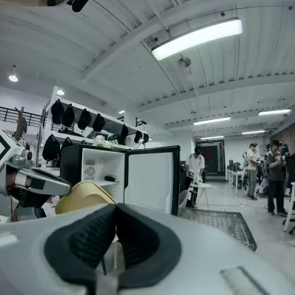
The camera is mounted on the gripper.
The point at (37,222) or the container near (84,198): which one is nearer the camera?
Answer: point at (37,222)
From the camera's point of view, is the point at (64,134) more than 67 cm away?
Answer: Yep
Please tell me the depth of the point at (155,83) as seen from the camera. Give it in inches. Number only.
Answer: 99.4
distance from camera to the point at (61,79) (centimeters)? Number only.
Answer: 146.5
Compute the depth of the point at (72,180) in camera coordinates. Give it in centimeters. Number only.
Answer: 56.6
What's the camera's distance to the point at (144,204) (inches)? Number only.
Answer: 28.4
